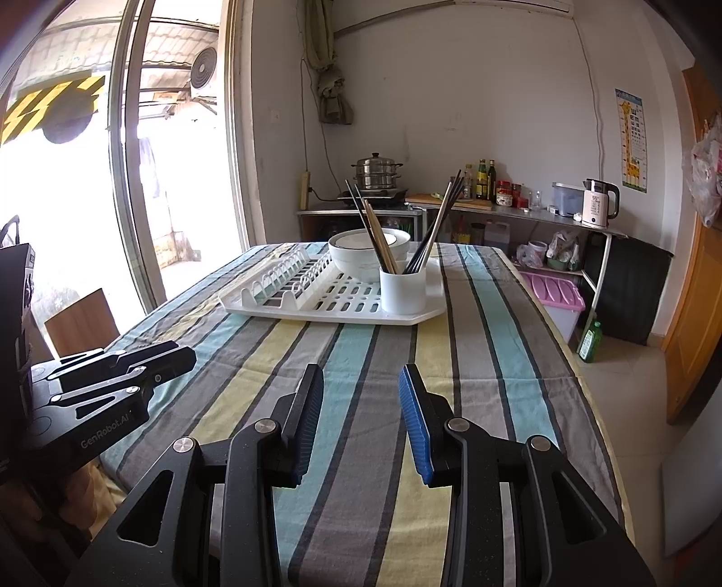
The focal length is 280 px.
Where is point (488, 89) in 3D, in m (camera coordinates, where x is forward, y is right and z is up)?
(1.188, 0.800, 1.317)

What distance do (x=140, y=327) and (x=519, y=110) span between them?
1.998 m

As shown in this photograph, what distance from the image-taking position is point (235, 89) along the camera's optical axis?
3.314ft

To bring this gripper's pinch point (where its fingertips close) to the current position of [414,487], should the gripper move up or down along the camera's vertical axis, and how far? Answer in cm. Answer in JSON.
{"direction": "down", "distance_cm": 10.6}

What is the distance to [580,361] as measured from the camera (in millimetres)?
1164

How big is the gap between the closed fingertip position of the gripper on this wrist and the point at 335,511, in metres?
0.123

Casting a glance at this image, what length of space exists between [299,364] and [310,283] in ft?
0.731

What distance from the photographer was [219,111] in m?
1.096

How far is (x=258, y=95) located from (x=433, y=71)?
1.097m

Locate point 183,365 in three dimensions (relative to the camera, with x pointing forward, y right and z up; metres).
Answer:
(0.161, -0.121, -0.043)

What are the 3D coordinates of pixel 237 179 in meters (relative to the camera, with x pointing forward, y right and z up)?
(1.241, -0.628, 0.638)

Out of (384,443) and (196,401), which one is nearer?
(384,443)

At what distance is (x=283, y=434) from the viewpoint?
77 millimetres

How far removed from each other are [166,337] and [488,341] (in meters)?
0.498

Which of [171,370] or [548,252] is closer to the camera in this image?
[171,370]

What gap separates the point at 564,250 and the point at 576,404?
1514 millimetres

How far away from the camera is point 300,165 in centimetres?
148.8

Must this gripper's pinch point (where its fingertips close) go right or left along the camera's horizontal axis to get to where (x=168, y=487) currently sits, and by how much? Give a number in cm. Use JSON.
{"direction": "left", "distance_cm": 5.5}

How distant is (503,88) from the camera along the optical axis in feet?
3.749

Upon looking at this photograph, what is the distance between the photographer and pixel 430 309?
1.268ft

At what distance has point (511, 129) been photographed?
1.251 meters

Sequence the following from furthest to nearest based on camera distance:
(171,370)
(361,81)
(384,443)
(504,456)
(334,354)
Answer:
(361,81) > (334,354) > (384,443) > (171,370) > (504,456)

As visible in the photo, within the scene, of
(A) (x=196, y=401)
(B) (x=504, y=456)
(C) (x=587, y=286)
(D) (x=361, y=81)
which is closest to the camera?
(B) (x=504, y=456)

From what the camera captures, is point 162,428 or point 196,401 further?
point 196,401

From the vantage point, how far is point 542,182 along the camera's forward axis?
1300 millimetres

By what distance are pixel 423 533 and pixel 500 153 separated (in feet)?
5.940

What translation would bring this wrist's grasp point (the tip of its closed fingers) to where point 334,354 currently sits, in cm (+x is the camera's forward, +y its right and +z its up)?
(20.9, -3.2, -2.6)
